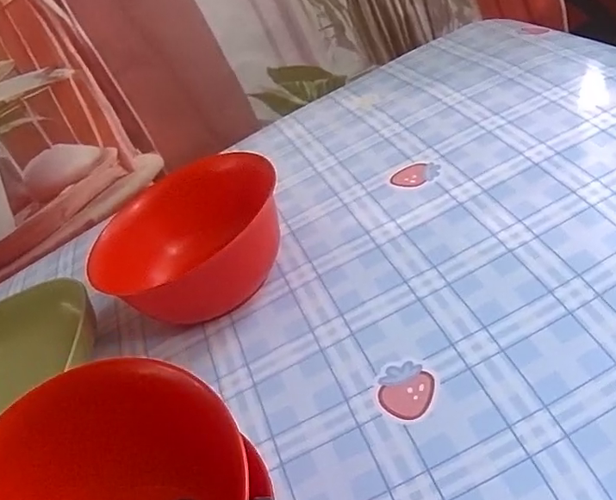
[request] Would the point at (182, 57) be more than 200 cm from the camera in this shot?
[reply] No.
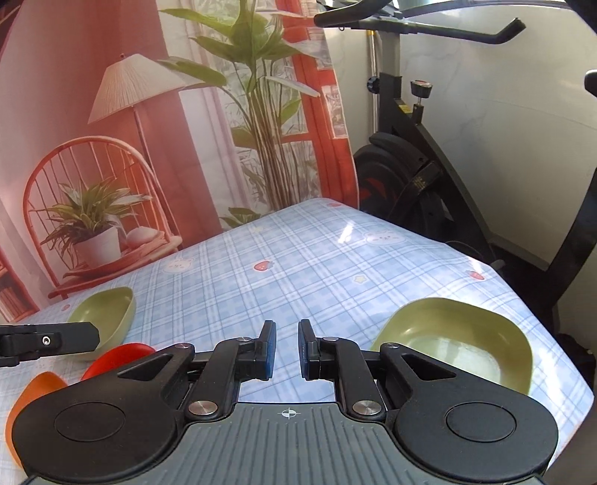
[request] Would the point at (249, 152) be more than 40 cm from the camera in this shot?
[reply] Yes.
